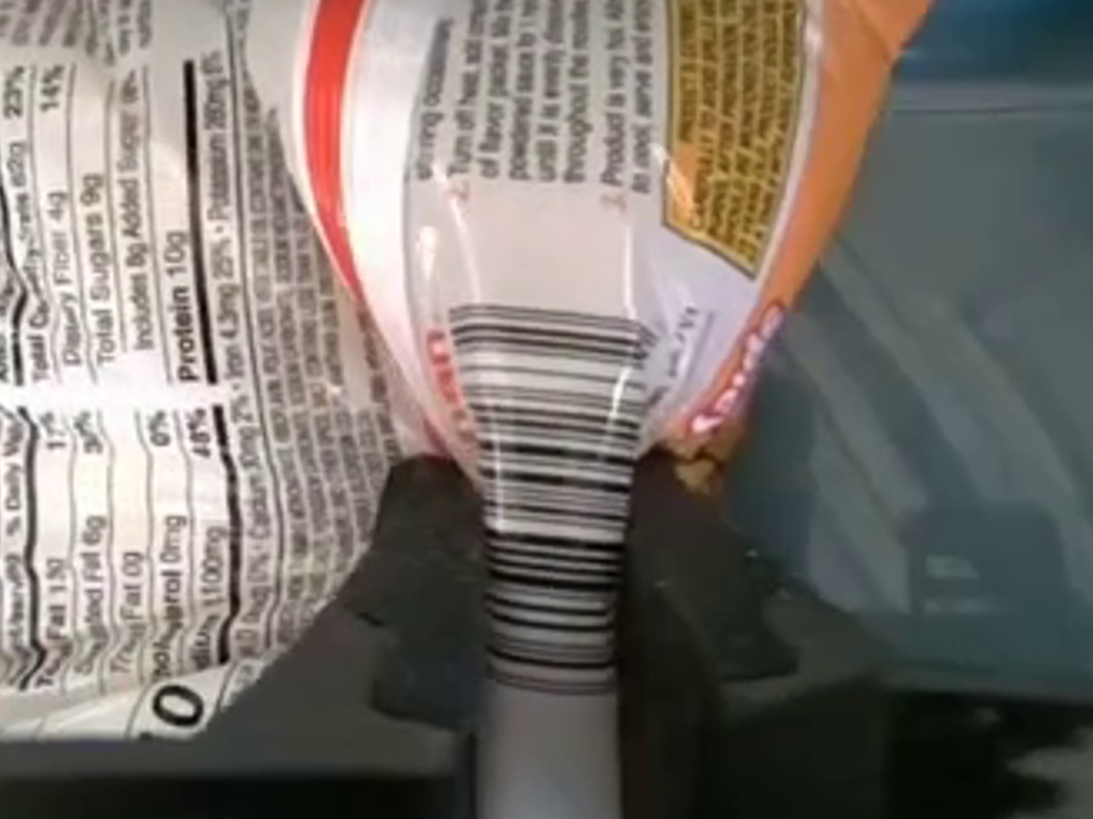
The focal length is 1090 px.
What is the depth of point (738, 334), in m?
0.095
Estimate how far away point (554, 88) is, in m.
0.095
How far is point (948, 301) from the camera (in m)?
0.122
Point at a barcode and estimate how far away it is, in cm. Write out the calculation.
Pixel: (551, 364)
Opposite edges: (515, 684), (555, 309)
Span in the image = √((555 - 515)² + (684 - 309)²) = 377 px
True span ≈ 3.1 cm
Depth = focal length × true span / span in the image = 1090 × 3.1 / 377 = 9.0 cm
